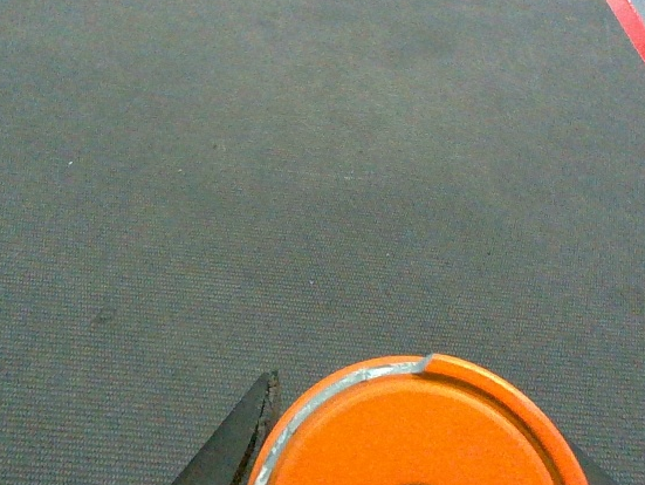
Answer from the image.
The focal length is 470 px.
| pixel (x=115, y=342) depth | 9 in |
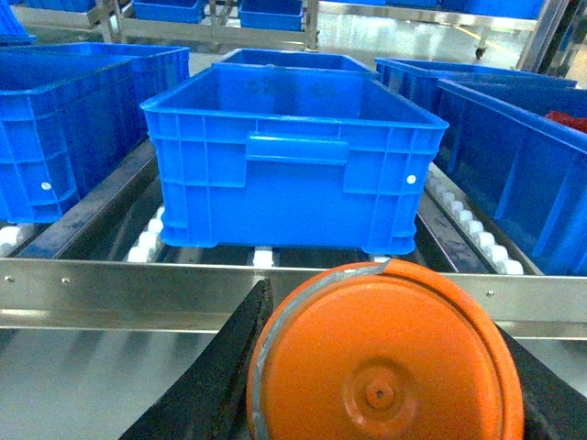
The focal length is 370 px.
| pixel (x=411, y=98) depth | 35 in |
